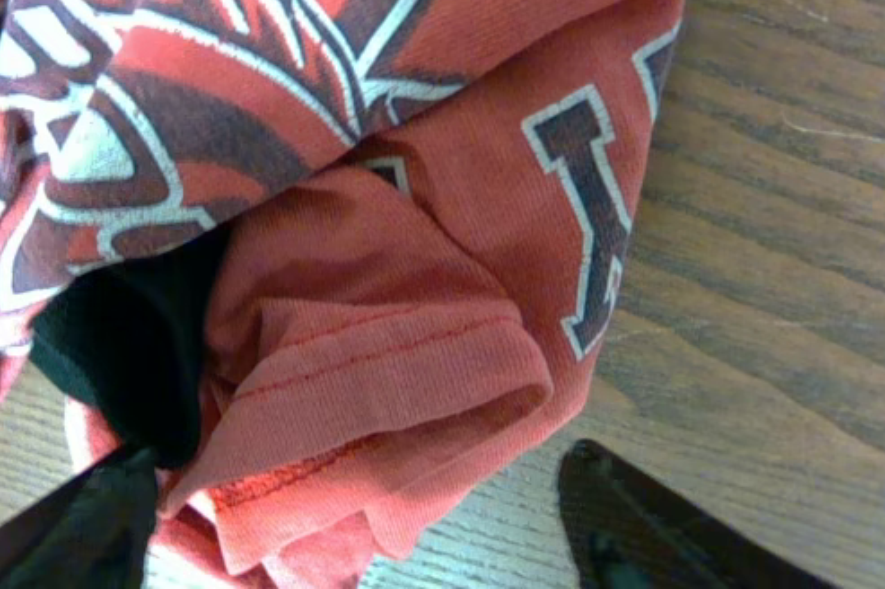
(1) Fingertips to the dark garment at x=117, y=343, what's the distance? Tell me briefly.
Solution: Straight-line range from the fingertips to the dark garment at x=117, y=343: 4.3 centimetres.
